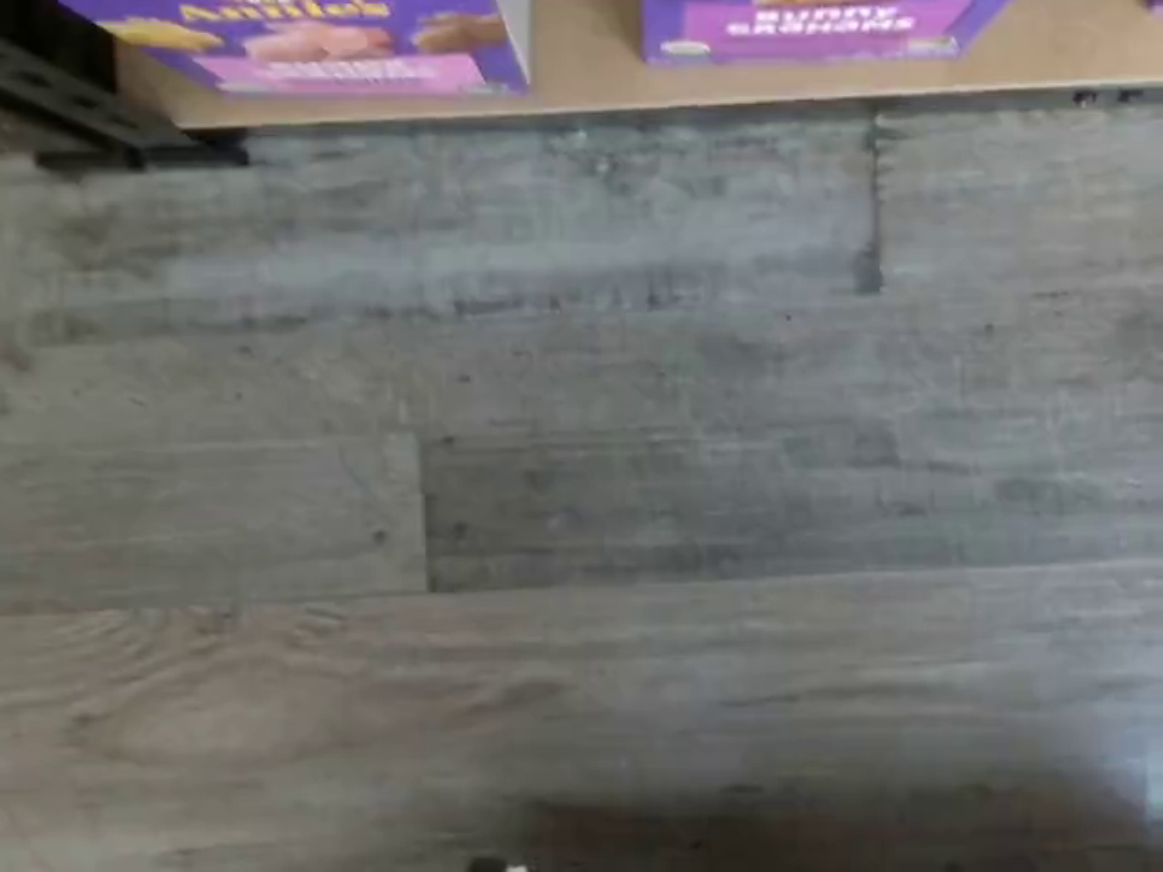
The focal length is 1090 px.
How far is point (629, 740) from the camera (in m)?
0.577
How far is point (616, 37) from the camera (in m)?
0.487
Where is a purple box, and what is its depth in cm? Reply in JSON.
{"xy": [684, 31], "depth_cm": 43.6}
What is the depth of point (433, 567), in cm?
57.7
